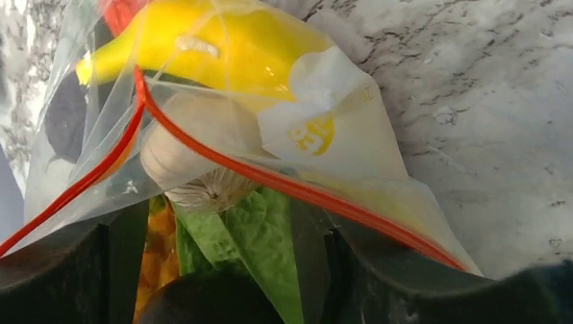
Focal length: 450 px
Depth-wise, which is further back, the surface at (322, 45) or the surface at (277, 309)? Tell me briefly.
the surface at (277, 309)

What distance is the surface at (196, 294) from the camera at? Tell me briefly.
0.199 metres, roughly.

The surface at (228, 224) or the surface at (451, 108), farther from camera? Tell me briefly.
Farther: the surface at (228, 224)

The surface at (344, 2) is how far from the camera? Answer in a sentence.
I'd estimate 0.184 metres.

